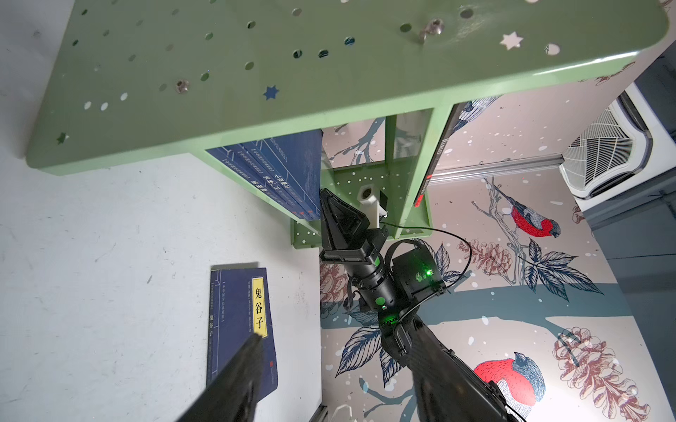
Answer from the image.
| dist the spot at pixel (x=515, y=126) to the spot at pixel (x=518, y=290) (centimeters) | 50 |
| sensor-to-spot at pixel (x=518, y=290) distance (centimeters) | 77 |
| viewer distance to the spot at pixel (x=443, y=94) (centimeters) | 11 |
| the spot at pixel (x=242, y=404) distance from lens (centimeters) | 7 |
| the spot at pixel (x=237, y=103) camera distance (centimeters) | 13 |
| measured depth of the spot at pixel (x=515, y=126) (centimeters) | 76 |
